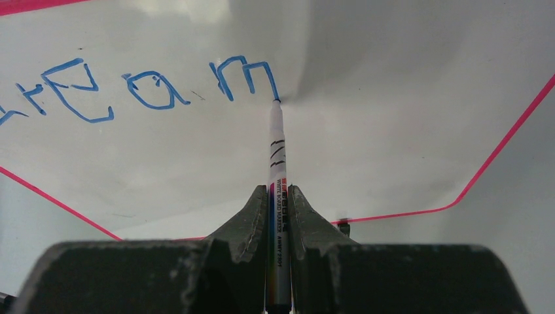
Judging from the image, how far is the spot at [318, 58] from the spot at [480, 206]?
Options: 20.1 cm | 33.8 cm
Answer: 33.8 cm
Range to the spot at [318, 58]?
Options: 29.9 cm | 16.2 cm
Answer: 16.2 cm
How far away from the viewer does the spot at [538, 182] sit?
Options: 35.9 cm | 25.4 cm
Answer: 35.9 cm
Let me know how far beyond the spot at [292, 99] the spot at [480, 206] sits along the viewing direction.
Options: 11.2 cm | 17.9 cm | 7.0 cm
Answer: 17.9 cm
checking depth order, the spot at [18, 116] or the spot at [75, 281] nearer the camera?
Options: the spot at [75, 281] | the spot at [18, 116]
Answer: the spot at [75, 281]
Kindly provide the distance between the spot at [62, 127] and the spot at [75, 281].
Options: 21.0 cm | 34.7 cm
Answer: 21.0 cm
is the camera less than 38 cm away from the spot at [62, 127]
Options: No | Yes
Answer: Yes
